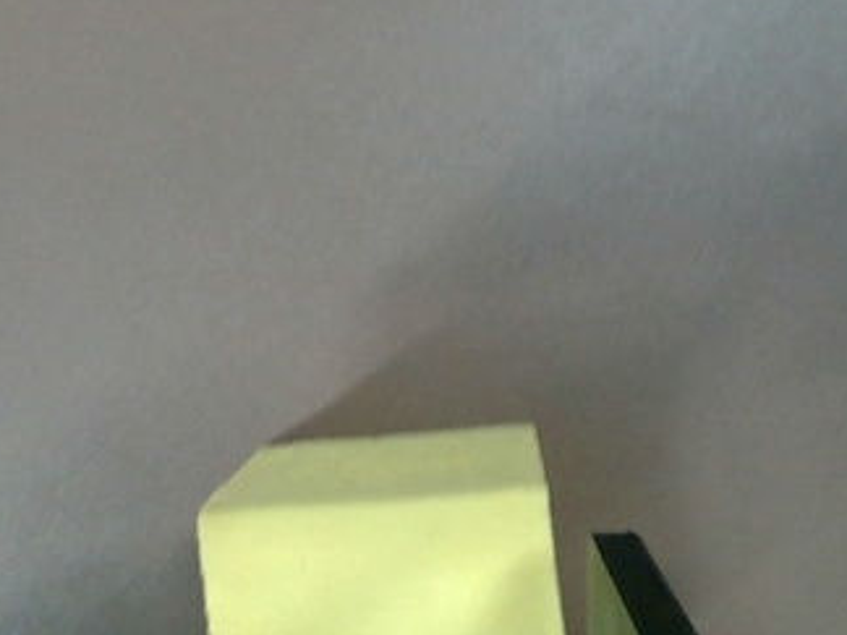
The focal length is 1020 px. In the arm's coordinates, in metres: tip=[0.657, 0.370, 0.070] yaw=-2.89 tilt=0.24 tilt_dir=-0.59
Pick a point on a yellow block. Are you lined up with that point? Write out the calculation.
Yellow block: at (382, 620)
Spot straight below the gripper: (315, 521)
Error right in the image ~ 0.012 m
Error up in the image ~ -0.017 m
Image right, in the arm's axes = (cos(yaw), sin(yaw)) = (cos(-2.89), sin(-2.89)) = (-0.969, -0.249)
Image up, in the arm's axes = (-sin(yaw), cos(yaw)) = (0.249, -0.969)
Move = error right * image right + error up * image up = 0.012 * (-0.969, -0.249) + (-0.017) * (0.249, -0.969) = (-0.016, 0.013) m
Goal = tip + move = (0.657, 0.370) + (-0.016, 0.013) = (0.641, 0.383) m
Length of the move = sqrt((-0.016)**2 + 0.013**2) = 0.021 m
Lined up (within 0.02 m)? 0.021 >= 0.02, so no
